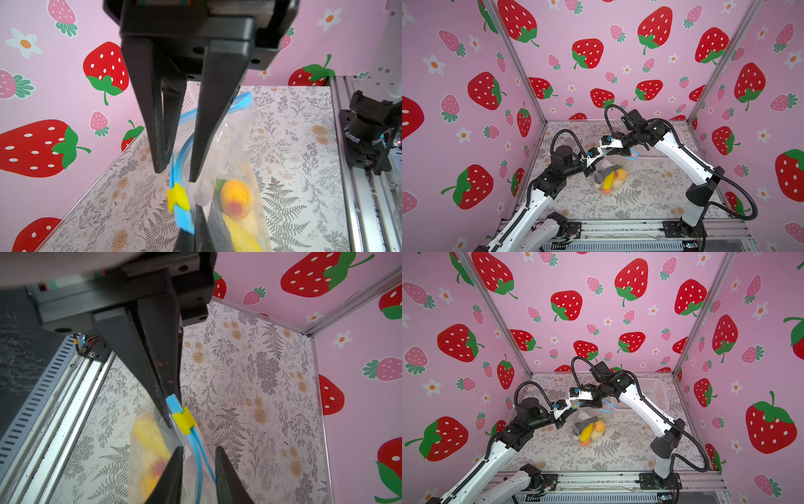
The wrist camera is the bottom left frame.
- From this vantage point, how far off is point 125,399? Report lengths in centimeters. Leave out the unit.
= 37.6
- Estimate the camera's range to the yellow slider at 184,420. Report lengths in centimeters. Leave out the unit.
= 8.8
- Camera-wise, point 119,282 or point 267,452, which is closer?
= point 119,282
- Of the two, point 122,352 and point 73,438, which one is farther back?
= point 73,438
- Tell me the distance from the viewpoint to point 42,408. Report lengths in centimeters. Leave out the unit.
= 32.6
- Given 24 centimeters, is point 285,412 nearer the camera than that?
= Nope
